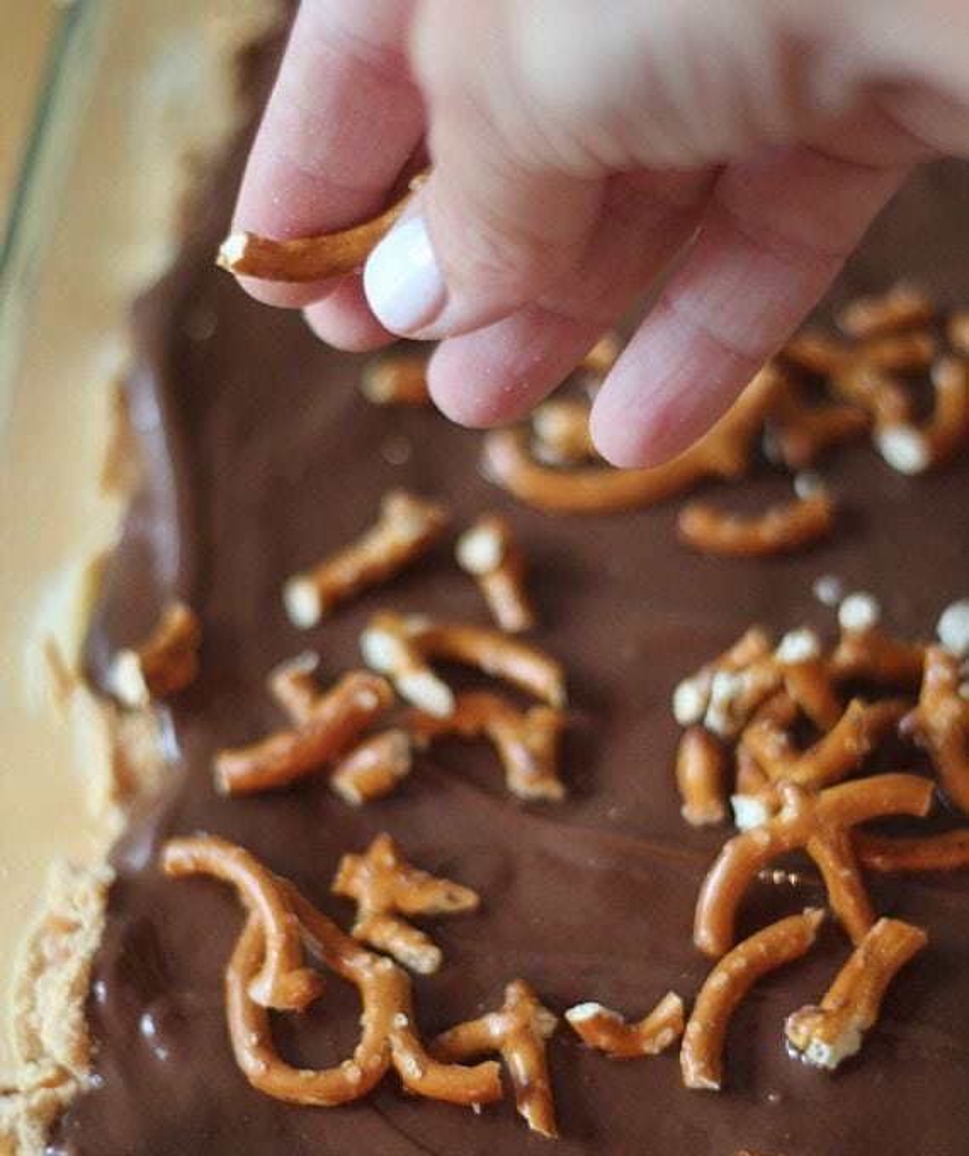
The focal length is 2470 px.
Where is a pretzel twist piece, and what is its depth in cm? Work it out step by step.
Pixel: (629, 483)
Edges: (490, 480), (755, 436)
Span in the image = √((755 - 490)² + (480 - 436)²) = 269 px
Physical span ≈ 3.8 cm
Depth = focal length × physical span / span in the image = 2470 × 3.8 / 269 = 34.9 cm
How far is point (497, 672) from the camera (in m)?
0.33
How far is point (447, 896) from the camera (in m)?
0.31
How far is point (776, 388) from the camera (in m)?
0.35
